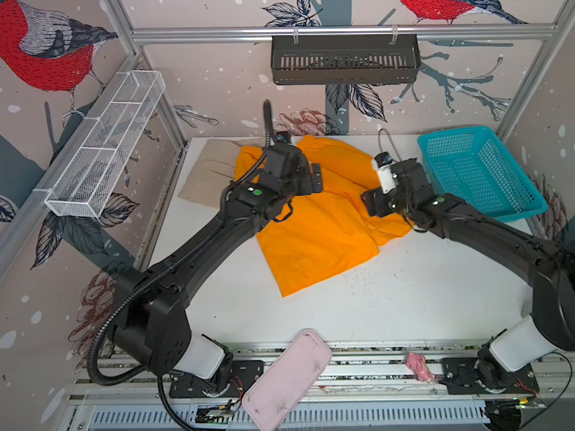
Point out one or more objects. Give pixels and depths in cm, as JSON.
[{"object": "white wire mesh shelf", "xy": [82, 189], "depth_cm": 70.6}, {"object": "aluminium horizontal frame bar", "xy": [475, 33], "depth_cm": 95.2}, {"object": "pink flat case", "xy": [272, 401], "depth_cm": 68.6}, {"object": "black hanging wire basket", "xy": [394, 58], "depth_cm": 95.3}, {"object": "small pink crumpled object", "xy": [418, 363], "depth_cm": 73.2}]
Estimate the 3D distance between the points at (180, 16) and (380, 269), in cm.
88.6
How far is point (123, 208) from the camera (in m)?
0.937
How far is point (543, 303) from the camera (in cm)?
45.5
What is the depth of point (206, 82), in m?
1.088
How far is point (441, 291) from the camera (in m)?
0.882
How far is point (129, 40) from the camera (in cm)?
93.5
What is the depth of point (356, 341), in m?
0.807
